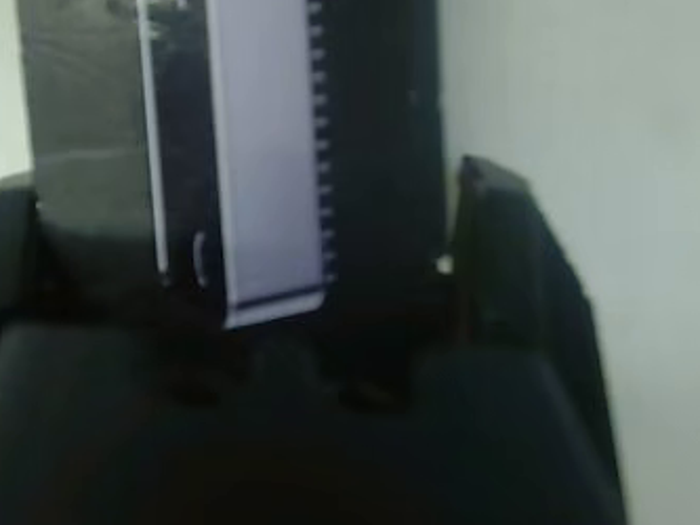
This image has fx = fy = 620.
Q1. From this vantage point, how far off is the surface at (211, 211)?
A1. ~3.2 in.

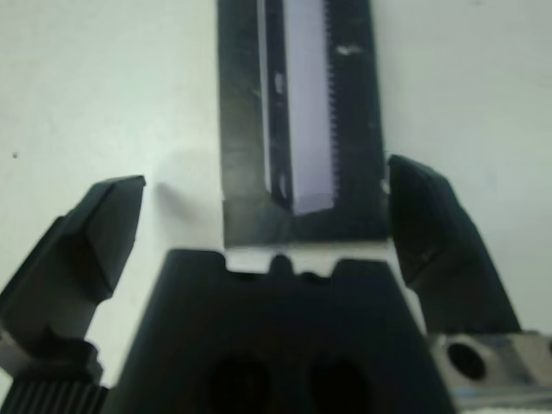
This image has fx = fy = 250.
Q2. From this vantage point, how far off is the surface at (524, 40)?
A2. ~3.7 in.

